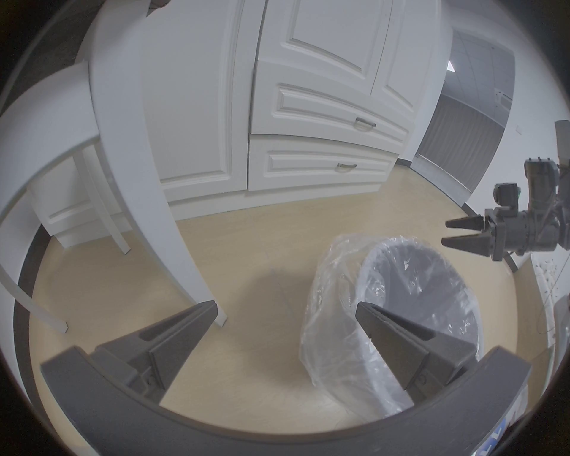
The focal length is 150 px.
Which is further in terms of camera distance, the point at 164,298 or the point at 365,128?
the point at 365,128

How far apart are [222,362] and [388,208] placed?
0.928m

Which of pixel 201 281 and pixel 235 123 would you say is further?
pixel 235 123

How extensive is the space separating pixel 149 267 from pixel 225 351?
0.297 metres

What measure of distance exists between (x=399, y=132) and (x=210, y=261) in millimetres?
910

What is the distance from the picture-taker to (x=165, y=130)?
0.852 feet

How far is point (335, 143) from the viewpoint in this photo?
0.478 meters

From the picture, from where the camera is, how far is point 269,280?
373mm

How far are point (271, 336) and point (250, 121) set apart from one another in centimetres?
49.9

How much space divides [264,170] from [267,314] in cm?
39.8

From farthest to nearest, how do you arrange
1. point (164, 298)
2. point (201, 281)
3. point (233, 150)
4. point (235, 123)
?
point (233, 150) → point (235, 123) → point (164, 298) → point (201, 281)

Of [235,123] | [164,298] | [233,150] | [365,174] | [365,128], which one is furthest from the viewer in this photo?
[365,174]

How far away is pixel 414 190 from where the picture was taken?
43.41 inches

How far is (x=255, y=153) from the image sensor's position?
40.3cm

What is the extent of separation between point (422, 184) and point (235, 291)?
204.9cm

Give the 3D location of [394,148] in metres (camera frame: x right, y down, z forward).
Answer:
(0.532, -0.390, 0.598)

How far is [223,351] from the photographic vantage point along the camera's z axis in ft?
0.791

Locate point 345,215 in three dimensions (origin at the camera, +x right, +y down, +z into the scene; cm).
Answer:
(25.3, -5.7, 61.8)

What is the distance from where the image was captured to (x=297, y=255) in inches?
17.30

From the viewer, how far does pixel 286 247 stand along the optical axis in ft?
1.490

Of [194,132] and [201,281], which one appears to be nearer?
[201,281]

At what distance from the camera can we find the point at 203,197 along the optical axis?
43.9cm

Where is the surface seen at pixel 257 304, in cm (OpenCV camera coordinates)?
(-6.2, 17.2, 32.5)
